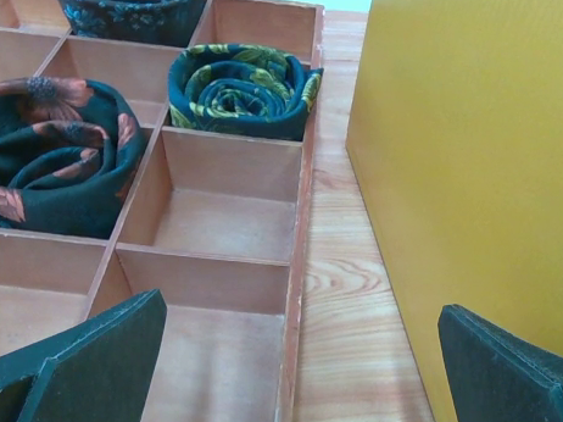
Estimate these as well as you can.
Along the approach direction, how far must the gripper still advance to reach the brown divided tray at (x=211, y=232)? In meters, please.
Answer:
0.107 meters
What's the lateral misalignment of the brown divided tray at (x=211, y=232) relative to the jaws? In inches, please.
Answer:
2.2 inches to the left
